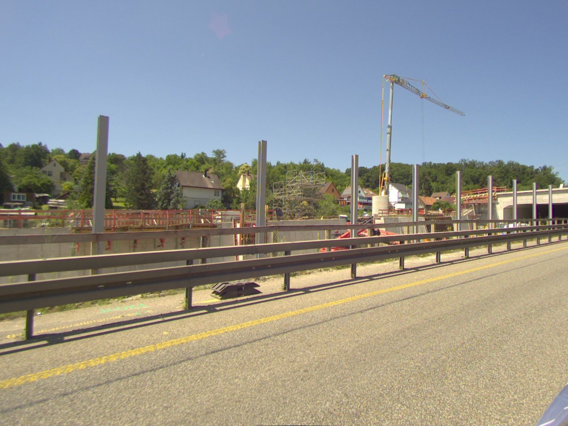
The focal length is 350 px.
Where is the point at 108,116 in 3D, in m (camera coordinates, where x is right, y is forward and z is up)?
(-4.51, 9.24, 2.39)

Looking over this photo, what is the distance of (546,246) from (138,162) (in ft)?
175

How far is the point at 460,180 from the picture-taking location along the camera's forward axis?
21.7 meters

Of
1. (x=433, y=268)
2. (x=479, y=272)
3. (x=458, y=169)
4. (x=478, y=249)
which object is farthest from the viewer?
(x=458, y=169)

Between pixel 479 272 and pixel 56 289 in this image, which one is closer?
pixel 479 272

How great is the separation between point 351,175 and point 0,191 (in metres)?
85.2

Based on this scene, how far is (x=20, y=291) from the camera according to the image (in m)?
24.4

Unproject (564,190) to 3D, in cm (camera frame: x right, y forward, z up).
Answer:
(5014, 6110, 395)

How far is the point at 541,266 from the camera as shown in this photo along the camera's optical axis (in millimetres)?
9541

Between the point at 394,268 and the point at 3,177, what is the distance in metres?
90.3

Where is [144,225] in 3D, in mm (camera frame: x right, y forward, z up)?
(-10814, 27860, -973)

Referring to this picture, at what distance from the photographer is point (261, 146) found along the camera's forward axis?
1232cm

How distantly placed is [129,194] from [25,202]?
3453 centimetres

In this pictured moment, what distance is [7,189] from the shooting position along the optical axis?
2963 inches

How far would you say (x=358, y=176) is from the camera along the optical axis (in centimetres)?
1537

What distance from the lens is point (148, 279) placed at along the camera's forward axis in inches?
1161

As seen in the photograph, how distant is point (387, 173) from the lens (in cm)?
6997

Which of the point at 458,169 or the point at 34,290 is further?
the point at 34,290

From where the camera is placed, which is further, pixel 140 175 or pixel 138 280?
pixel 140 175

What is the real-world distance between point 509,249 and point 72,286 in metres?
27.6

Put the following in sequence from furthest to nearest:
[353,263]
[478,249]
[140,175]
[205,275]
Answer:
[140,175] → [205,275] → [478,249] → [353,263]

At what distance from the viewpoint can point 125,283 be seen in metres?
28.4

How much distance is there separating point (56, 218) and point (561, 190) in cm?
7536
